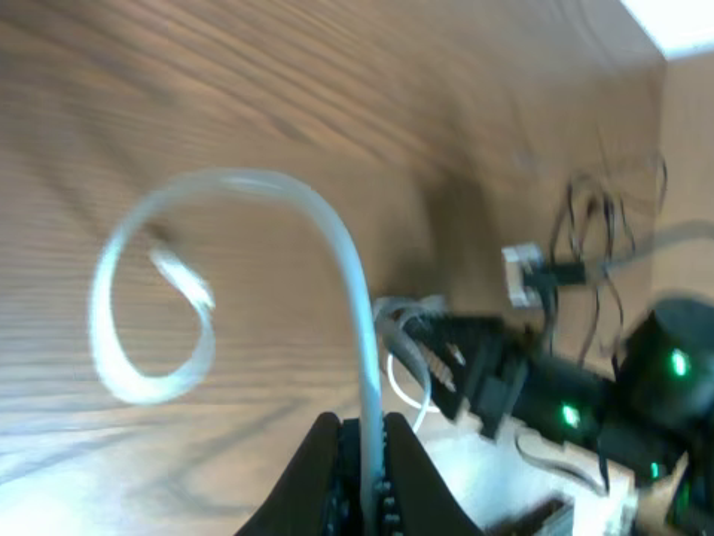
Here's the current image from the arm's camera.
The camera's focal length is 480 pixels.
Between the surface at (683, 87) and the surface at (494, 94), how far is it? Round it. approximately 60 cm
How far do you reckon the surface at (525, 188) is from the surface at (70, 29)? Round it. approximately 47 cm
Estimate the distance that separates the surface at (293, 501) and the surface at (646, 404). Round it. approximately 29 cm
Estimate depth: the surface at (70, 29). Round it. approximately 24 cm
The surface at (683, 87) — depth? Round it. approximately 87 cm
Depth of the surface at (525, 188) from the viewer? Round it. approximately 56 cm
